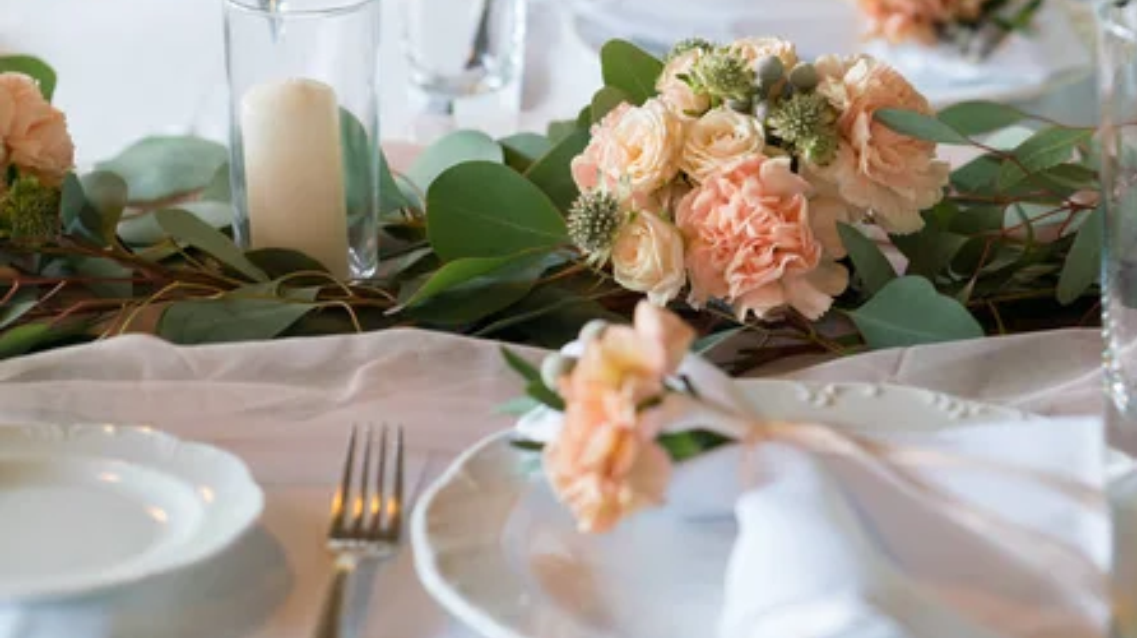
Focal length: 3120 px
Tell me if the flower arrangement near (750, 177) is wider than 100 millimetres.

Yes.

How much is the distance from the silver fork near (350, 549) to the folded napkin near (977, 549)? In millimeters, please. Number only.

236

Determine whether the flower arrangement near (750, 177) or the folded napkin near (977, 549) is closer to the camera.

folded napkin

